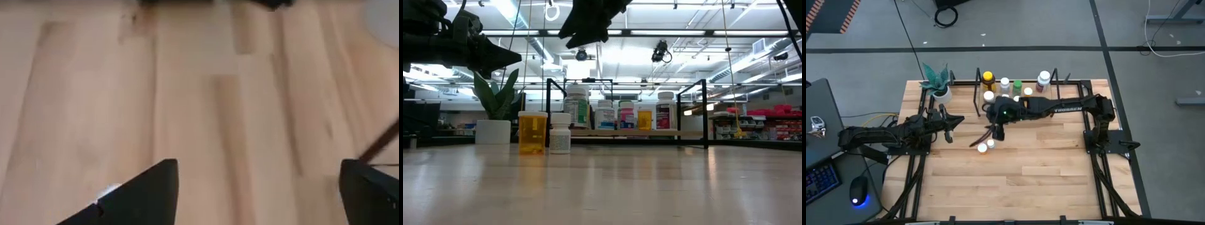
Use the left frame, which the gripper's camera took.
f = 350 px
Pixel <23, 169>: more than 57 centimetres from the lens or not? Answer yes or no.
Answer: no
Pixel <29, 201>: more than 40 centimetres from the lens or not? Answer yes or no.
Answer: no
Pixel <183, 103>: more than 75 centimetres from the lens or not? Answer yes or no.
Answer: no
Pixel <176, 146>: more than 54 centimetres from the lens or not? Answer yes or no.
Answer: no
